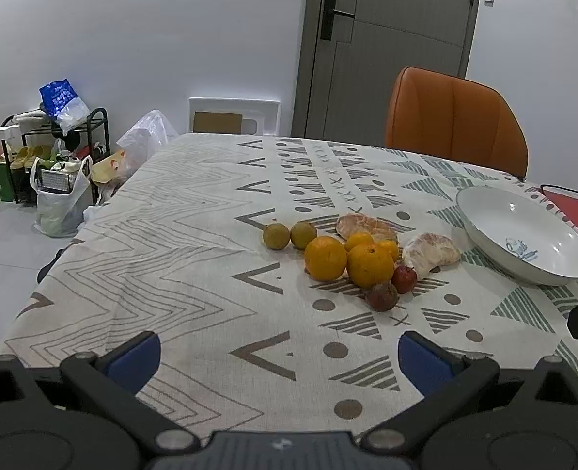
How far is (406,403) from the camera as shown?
0.213m

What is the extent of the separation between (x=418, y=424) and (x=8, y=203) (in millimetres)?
2402

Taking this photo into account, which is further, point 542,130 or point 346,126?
point 346,126

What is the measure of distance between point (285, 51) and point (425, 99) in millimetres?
1016

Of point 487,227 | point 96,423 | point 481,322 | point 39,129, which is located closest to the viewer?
point 96,423

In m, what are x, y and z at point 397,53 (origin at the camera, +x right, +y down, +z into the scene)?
(0.551, -0.924, 1.606)

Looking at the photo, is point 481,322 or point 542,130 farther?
point 542,130

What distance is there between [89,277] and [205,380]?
14.8 centimetres

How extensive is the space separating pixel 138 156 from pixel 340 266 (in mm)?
1570

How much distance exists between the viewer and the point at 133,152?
160.2cm

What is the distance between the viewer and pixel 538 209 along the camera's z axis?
1.438 feet

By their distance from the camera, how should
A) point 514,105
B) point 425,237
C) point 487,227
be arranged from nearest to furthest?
point 425,237, point 487,227, point 514,105

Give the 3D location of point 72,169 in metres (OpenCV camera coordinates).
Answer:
(-1.007, -0.318, 1.450)

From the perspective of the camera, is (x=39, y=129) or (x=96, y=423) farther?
(x=39, y=129)

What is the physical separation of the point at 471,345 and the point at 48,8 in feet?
7.343

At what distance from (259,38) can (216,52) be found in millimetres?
222

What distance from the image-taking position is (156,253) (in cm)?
31.7

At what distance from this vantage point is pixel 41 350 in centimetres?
20.6

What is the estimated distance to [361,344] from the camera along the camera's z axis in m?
0.255

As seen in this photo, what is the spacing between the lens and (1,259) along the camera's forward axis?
1.309m

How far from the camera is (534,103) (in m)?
1.145

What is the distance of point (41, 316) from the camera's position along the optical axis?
0.230 m

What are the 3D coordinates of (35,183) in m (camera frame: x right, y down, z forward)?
(-1.238, -0.264, 1.434)
